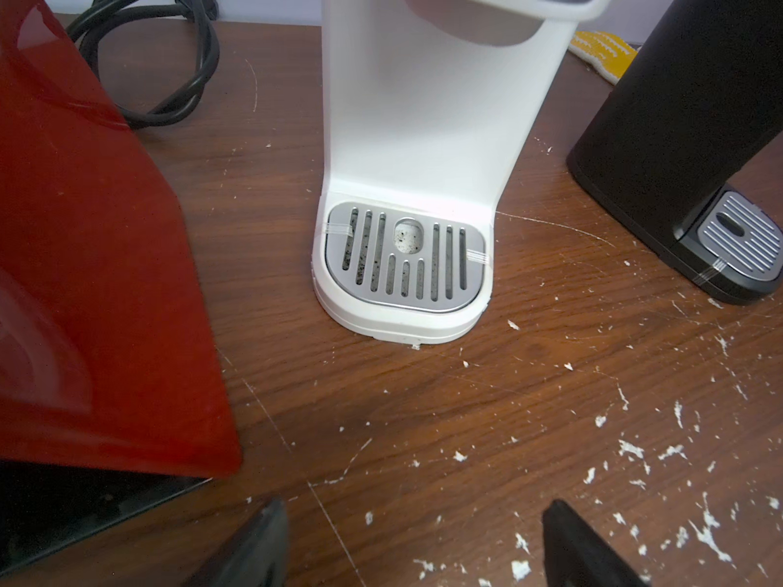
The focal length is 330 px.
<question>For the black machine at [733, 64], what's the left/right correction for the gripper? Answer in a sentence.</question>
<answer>The lateral shift required before the jaws line up with the black machine at [733, 64] is 0.208 m to the right.</answer>
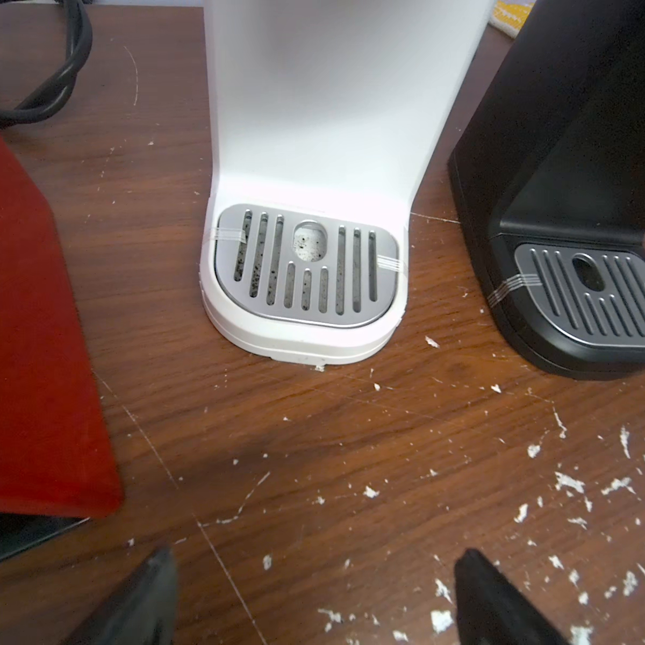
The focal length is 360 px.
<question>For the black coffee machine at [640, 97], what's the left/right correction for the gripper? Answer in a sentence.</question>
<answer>The lateral shift required before the jaws line up with the black coffee machine at [640, 97] is 0.157 m to the right.</answer>
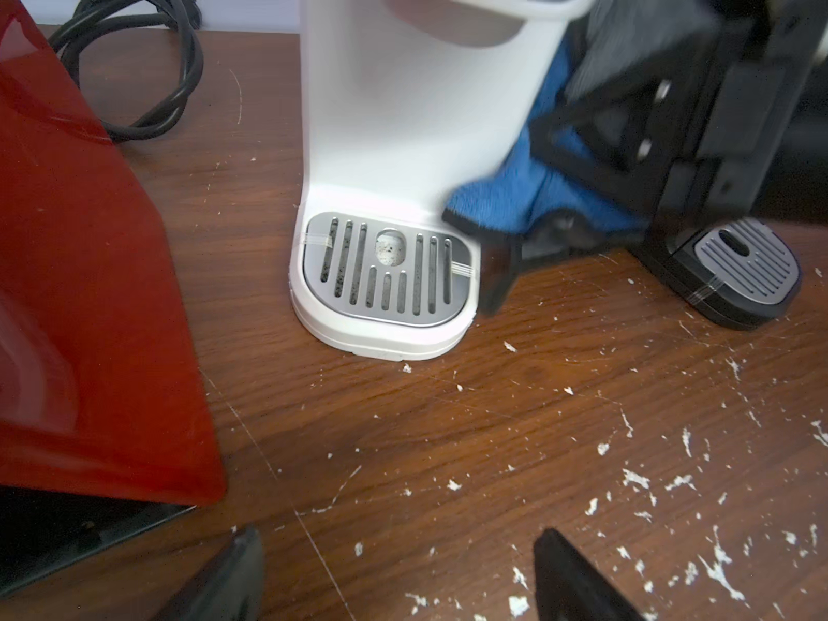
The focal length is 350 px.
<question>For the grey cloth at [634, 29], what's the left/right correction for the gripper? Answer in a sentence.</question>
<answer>The lateral shift required before the jaws line up with the grey cloth at [634, 29] is 0.105 m to the right.</answer>
